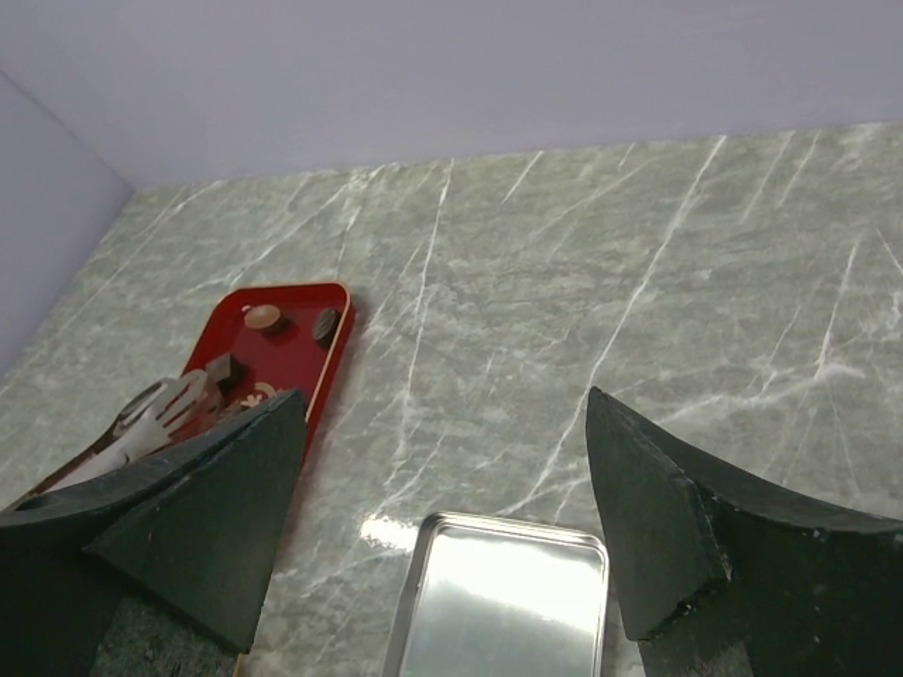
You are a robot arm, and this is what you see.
(1) How far must I push the gripper forward so the fingertips line up with the red tray at 284,360 (mm)? A rough figure will do. Return JSON.
Solution: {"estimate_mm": 215}
(2) Need the left-right offset of the red tray at 284,360 wrt the fingertips. In mm, please. A rough figure will do. Return JSON. Count right as positive.
Solution: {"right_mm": -154}
